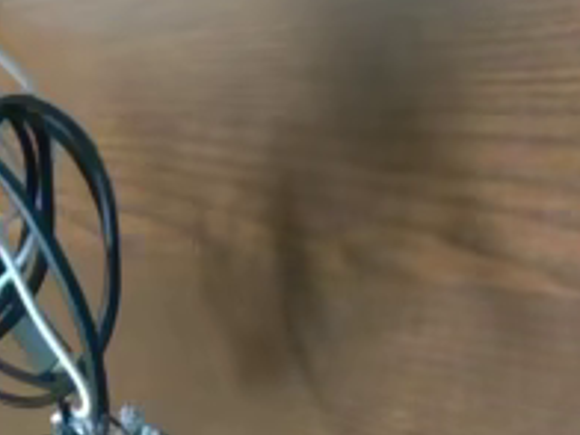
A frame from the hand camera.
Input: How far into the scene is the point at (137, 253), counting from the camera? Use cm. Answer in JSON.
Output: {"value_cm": 50.8}
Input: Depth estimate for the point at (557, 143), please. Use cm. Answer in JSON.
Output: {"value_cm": 37.9}
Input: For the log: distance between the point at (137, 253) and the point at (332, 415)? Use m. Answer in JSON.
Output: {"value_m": 0.166}
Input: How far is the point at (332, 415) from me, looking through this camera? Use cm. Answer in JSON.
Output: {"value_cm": 38.6}
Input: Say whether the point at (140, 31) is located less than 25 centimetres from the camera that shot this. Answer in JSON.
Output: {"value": false}
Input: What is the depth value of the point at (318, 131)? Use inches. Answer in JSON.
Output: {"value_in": 18.3}
